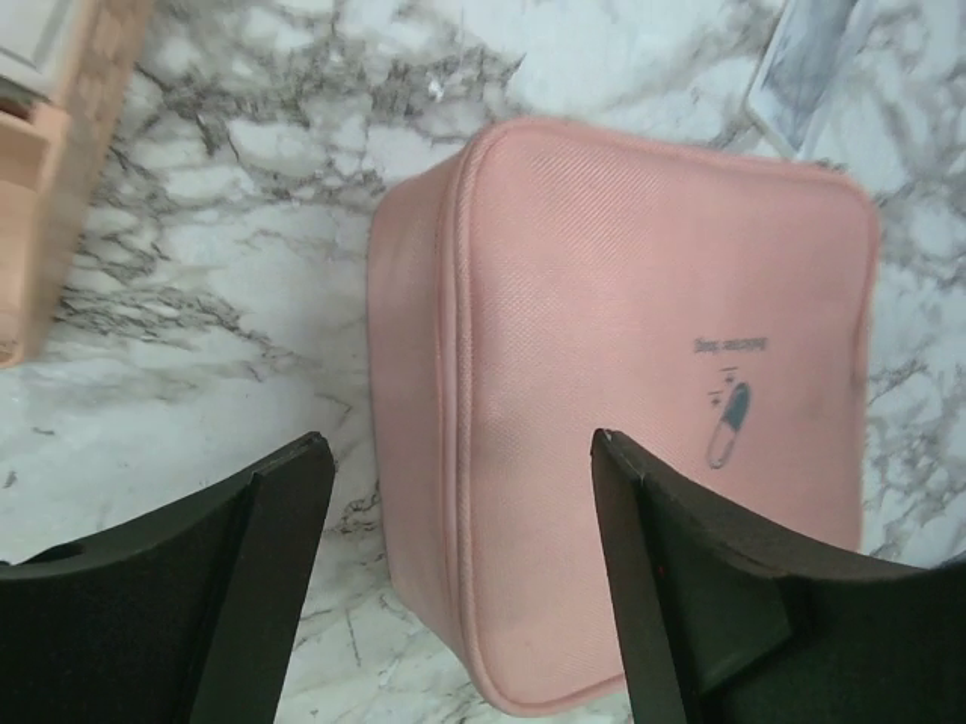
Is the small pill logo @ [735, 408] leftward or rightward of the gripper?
right
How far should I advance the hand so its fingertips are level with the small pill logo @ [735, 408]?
0.069 m
